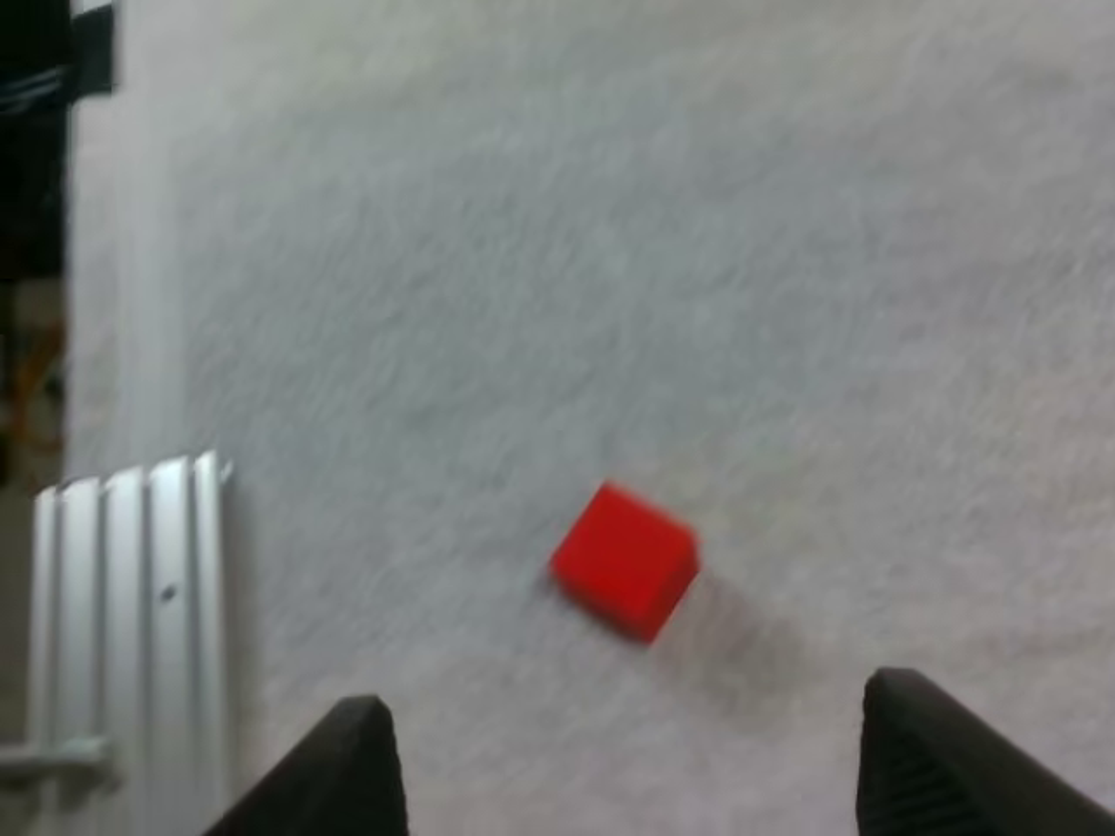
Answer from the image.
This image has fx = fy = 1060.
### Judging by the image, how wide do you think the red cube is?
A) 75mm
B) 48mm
B) 48mm

